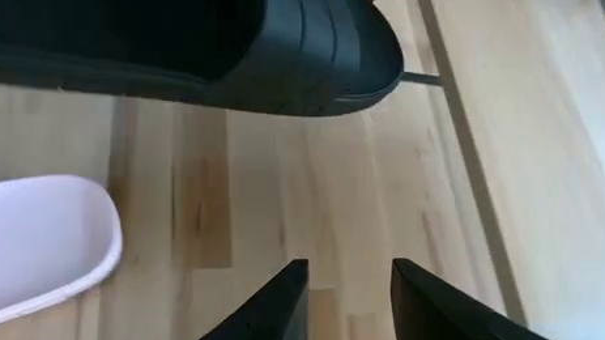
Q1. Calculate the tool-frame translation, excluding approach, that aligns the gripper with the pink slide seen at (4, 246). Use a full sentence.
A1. The in-plane displacement from the gripper axis to the pink slide seen at (4, 246) amounts to 19.2 cm to the left and 5.2 cm down.

